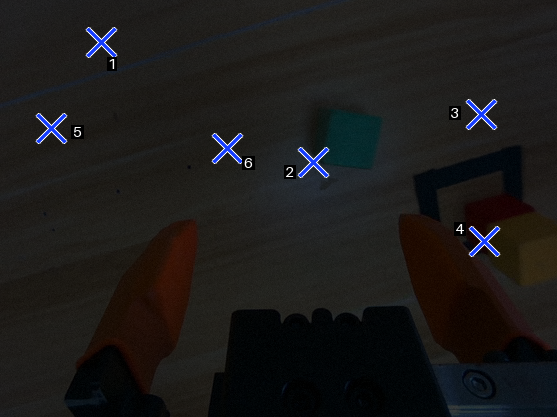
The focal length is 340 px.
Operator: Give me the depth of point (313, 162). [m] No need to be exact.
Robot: 0.30 m.
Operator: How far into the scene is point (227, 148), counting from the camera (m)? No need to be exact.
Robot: 0.29 m.
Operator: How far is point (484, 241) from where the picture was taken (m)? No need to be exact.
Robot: 0.31 m.
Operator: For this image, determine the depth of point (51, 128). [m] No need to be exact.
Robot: 0.28 m.
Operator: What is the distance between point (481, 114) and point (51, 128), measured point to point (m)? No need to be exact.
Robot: 0.36 m.
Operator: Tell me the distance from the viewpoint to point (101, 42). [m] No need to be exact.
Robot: 0.26 m.
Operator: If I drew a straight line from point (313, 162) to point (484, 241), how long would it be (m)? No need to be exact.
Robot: 0.17 m.
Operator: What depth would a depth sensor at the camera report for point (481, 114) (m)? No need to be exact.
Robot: 0.30 m.
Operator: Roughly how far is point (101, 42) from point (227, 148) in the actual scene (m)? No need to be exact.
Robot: 0.12 m.
